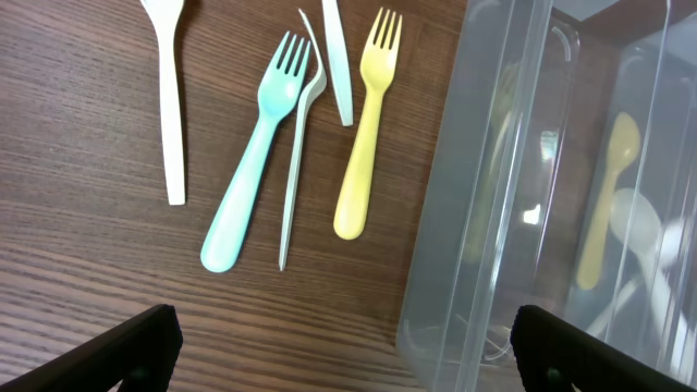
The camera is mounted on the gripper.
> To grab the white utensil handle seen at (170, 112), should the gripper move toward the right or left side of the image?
left
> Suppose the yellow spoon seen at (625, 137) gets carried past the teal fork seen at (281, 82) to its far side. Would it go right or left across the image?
left
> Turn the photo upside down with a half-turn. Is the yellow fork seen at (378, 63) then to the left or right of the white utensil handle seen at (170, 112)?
left
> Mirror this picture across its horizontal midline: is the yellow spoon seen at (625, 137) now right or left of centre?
right
